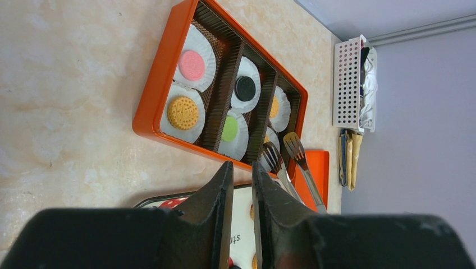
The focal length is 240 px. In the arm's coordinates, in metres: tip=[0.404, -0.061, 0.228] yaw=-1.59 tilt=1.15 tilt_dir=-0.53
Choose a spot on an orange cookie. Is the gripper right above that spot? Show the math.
Orange cookie: pixel (182, 109)
Going straight down, the gripper lands at: (113, 155)
Error right in the picture ≈ 0.086 m
Error up in the picture ≈ 0.065 m
Picture right, in the arm's axes = (cos(yaw), sin(yaw)) = (cos(-1.59), sin(-1.59)) = (-0.019, -1.000)
Picture up, in the arm's axes = (-sin(yaw), cos(yaw)) = (1.000, -0.019)
Move = error right × picture right + error up × picture up = 0.086 × (-0.019, -1.000) + 0.065 × (1.000, -0.019) = (0.063, -0.087) m
Target = tip + move = (0.404, -0.061) + (0.063, -0.087) = (0.467, -0.148) m
Distance to move = √(0.063² + (-0.087)²) = 0.107 m
Lined up (within 0.02 m)? 0.107 ≥ 0.02, so no
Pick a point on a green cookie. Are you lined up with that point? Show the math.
Green cookie: pixel (230, 129)
Going straight down, the gripper lands at: (113, 155)
Error right in the picture ≈ 0.183 m
Error up in the picture ≈ 0.042 m
Picture right, in the arm's axes = (cos(yaw), sin(yaw)) = (cos(-1.59), sin(-1.59)) = (-0.019, -1.000)
Picture up, in the arm's axes = (-sin(yaw), cos(yaw)) = (1.000, -0.019)
Move = error right × picture right + error up × picture up = 0.183 × (-0.019, -1.000) + 0.042 × (1.000, -0.019) = (0.039, -0.184) m
Target = tip + move = (0.404, -0.061) + (0.039, -0.184) = (0.443, -0.245) m
Distance to move = √(0.039² + (-0.184)²) = 0.188 m
Lined up (within 0.02 m)? 0.188 ≥ 0.02, so no
